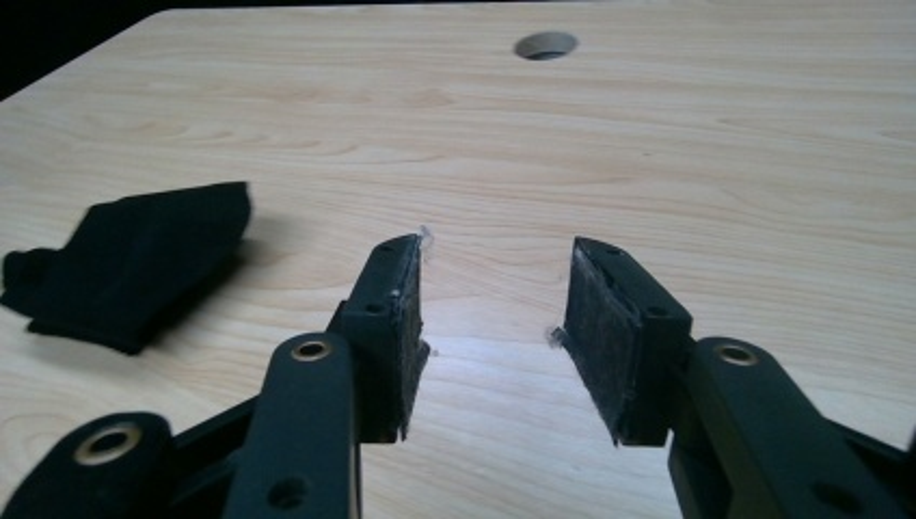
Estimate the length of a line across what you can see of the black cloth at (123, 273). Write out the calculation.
Physical span ≈ 13.0 cm
Edge pixels: (28, 328), (250, 202)
Apparent span = √((250 - 28)² + (328 - 202)²) = 255 px
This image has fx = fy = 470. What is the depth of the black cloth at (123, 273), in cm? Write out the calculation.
Distance from the camera = focal length · physical span / apparent span = 470 · 13.0 / 255 = 24.0 cm
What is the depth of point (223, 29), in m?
0.529
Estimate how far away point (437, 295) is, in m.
0.221
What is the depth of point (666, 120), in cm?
28.0
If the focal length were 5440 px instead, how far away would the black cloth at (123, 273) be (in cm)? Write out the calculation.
Distance from the camera = focal length · physical span / apparent span = 5440 · 13.0 / 255 = 277.3 cm
